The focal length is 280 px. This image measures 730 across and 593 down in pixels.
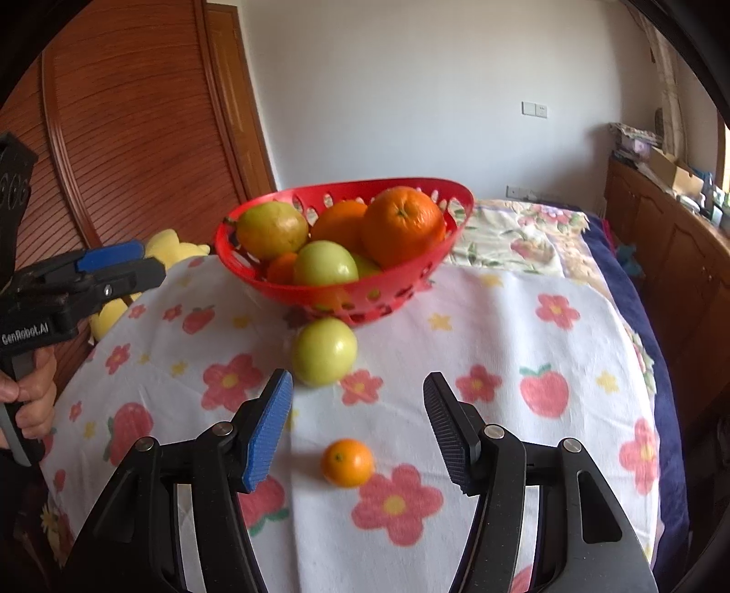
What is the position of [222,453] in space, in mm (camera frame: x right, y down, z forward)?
(-38, 42, 63)

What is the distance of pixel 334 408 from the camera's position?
0.662 ft

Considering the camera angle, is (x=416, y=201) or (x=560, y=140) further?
(x=560, y=140)

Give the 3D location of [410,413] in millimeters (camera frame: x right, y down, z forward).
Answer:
(38, 81, 189)

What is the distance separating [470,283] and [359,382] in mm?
161

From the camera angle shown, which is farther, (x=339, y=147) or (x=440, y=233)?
(x=339, y=147)

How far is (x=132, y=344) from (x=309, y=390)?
27.8 centimetres

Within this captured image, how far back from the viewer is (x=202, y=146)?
33.09 inches

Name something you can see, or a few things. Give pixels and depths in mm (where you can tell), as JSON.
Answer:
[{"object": "red perforated basket", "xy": [388, 292], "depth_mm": 200}, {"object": "wooden slatted door", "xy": [136, 150]}, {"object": "small orange", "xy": [347, 461], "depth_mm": 139}, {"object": "yellow plush toy", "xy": [173, 241], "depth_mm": 589}]

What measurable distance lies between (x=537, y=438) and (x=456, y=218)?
0.21 m

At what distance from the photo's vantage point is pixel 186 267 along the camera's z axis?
422 mm

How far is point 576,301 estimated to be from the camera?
0.24m

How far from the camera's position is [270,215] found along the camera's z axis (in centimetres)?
23.9

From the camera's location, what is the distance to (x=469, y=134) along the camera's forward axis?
57.02 inches

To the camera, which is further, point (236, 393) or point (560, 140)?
point (560, 140)

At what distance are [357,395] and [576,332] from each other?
0.22m

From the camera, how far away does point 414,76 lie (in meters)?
1.29

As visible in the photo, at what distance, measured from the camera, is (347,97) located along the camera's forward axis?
1516 mm
